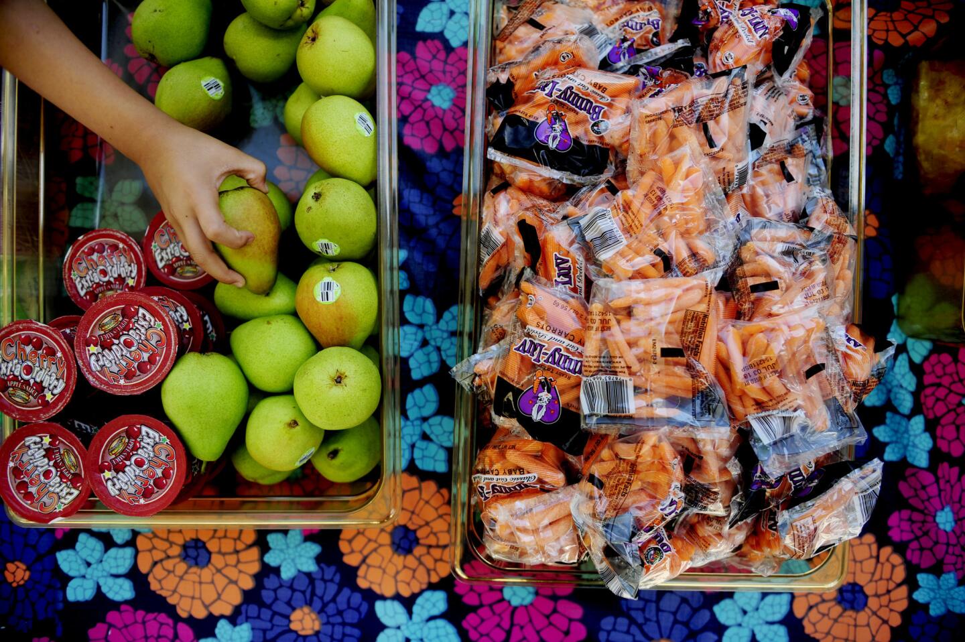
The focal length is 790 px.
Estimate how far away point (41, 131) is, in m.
0.694
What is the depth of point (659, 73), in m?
0.629
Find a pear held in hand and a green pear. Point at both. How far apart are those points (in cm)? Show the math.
Pear held in hand: at (263, 243), depth ≈ 58.8 cm
Green pear: at (205, 402), depth ≈ 58.5 cm
Offset across the image ≈ 12.4 cm
Depth offset = 58.8 − 58.5 = 0.3 cm
Straight-line distance = √(offset across the image² + depth offset²) = √(12.4² + 0.3²) = 12.4 cm
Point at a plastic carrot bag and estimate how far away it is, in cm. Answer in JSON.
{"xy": [543, 365], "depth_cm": 54.9}
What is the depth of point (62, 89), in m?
0.572
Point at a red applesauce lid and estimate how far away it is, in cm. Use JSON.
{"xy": [125, 344], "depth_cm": 58.0}
